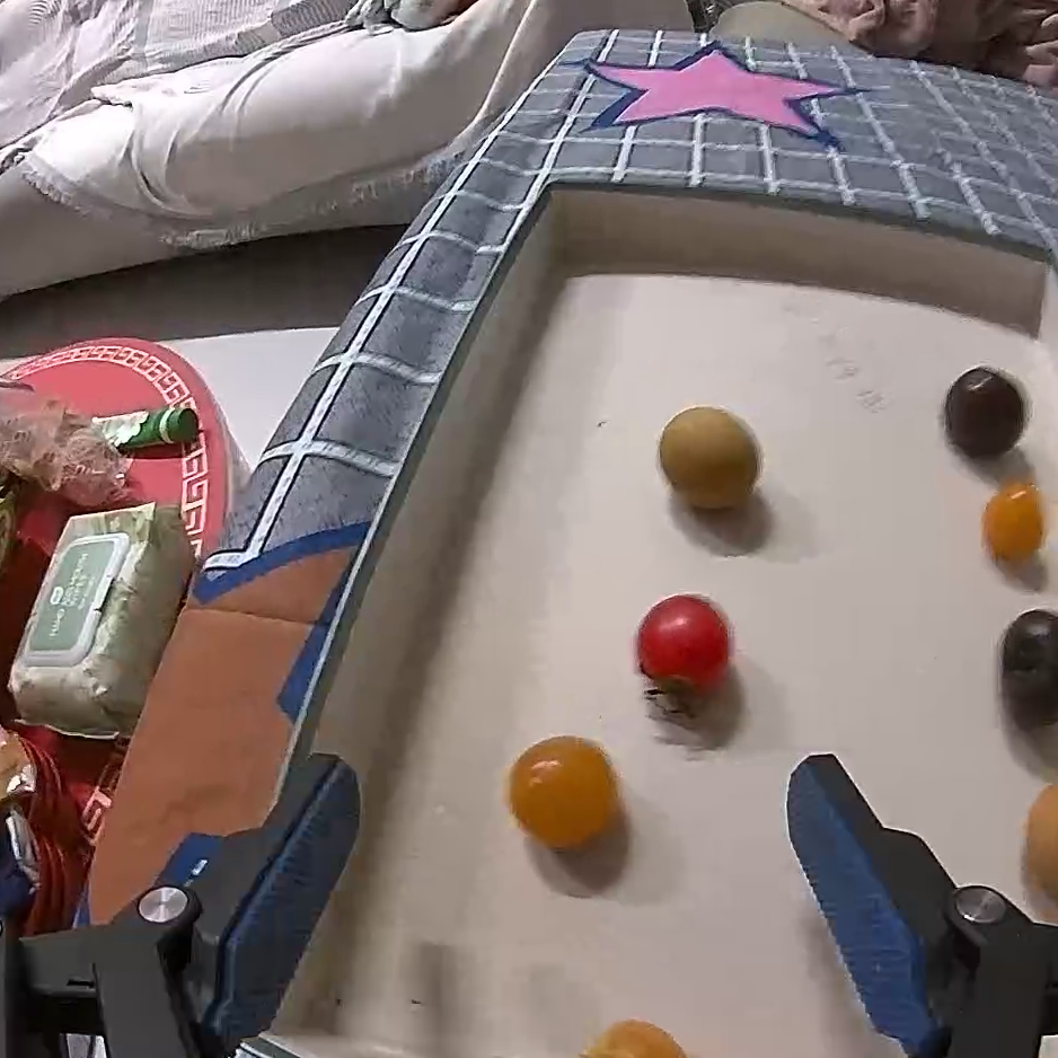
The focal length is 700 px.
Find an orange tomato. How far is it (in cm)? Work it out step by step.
Position in the image: (563, 791)
Edges: (511, 813), (617, 778)
Apparent size = √((617 - 511)² + (813 - 778)²) = 112 px
True size ≈ 2.2 cm
Distance from the camera = focal length × true size / apparent size = 700 × 2.2 / 112 = 13.8 cm
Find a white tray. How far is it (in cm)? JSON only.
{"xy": [792, 340], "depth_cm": 22.5}
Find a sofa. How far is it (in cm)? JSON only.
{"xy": [296, 69], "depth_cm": 84.9}
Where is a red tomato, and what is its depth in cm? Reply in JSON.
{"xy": [685, 641], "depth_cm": 14.6}
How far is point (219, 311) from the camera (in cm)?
122.0
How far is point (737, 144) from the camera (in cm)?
33.0
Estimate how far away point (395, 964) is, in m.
0.13
